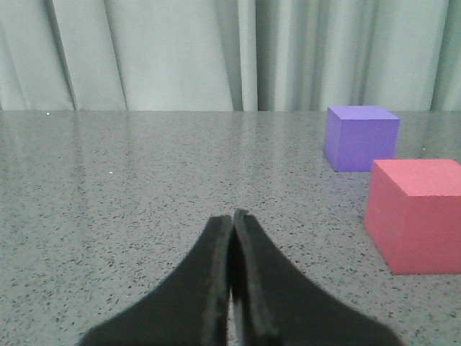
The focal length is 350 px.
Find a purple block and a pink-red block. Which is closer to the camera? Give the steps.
Purple block: pixel (361, 132), depth ≈ 37.5 cm
Pink-red block: pixel (412, 221), depth ≈ 22.5 cm
Depths: 22.5 < 37.5
Closer: pink-red block
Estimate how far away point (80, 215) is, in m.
0.313
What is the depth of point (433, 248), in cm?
23.1
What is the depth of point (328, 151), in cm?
42.3
